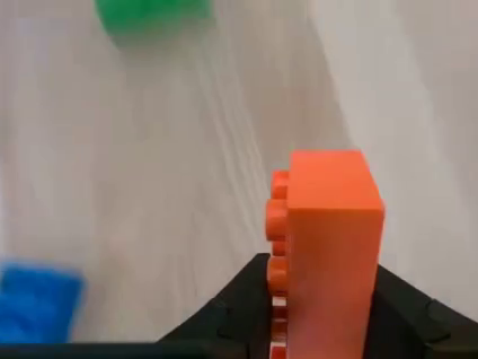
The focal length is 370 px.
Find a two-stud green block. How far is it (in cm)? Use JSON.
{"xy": [126, 22], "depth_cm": 20.3}
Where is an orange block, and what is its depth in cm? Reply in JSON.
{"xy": [327, 218], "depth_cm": 7.2}
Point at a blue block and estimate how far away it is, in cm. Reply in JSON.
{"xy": [28, 317], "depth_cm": 16.3}
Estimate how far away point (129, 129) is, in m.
0.21
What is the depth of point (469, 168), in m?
0.19
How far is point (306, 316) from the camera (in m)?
0.08
